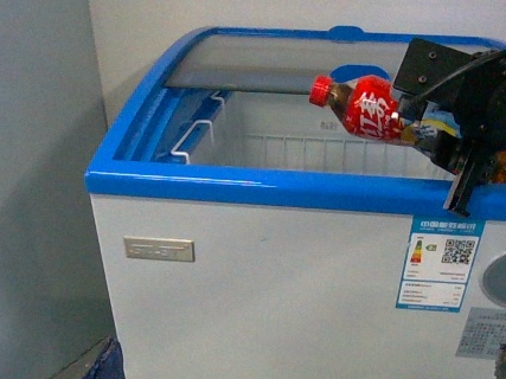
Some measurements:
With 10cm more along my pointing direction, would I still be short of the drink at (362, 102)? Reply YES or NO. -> YES
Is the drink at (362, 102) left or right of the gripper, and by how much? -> right 6.7cm
